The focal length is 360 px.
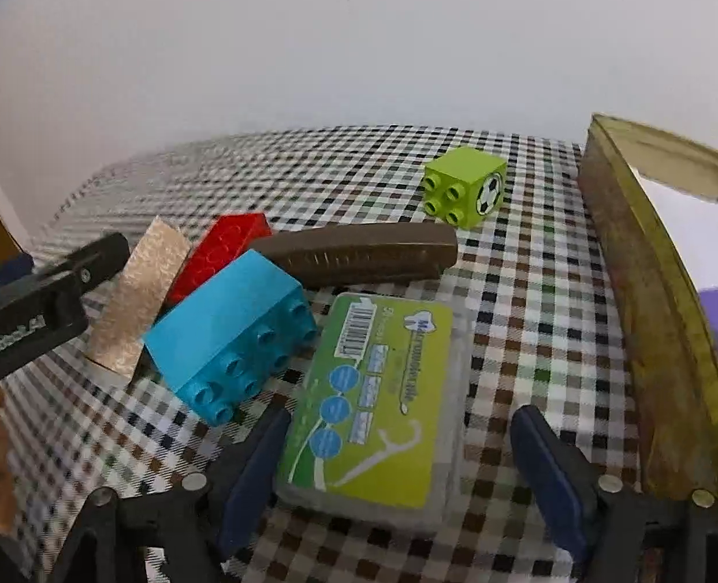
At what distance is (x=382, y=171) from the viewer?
0.765 feet

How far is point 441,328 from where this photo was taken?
0.363ft

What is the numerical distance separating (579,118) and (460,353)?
25.7cm

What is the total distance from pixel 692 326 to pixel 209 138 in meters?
0.450

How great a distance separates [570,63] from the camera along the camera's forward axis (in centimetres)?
20.1

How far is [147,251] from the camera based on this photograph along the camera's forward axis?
0.152 m

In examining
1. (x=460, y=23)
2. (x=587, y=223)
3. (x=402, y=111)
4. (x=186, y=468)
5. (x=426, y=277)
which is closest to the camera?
(x=186, y=468)

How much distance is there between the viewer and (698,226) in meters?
0.146

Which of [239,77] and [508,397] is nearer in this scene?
[508,397]

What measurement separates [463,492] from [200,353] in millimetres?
96

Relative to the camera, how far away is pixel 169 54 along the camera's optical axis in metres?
0.295

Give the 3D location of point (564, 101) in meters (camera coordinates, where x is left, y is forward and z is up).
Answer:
(-0.163, 0.227, 0.160)

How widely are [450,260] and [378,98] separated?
0.711 feet

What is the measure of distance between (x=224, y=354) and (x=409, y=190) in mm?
152

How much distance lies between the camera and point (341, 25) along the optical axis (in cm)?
24.2

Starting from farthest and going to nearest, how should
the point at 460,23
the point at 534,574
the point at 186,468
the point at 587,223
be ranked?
the point at 460,23 → the point at 587,223 → the point at 186,468 → the point at 534,574

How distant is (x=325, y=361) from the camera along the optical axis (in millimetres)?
109

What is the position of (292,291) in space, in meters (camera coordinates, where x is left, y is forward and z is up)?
(0.023, 0.121, 0.000)

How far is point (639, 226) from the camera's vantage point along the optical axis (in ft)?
0.344

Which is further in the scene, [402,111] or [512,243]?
[402,111]

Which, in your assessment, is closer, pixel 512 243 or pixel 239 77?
pixel 512 243

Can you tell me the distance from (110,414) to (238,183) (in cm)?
18.6

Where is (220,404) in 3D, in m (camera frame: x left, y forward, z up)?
(0.050, 0.115, -0.039)
